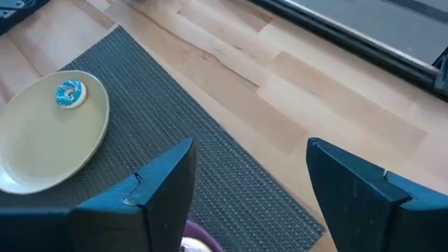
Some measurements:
Measured left/right from the fingertips, the small blue-topped donut at (70, 92) sits 10.5 inches to the left.
Depth-wise, along the approach, the small blue-topped donut at (70, 92) lies in front of the fingers by 12.2 inches.
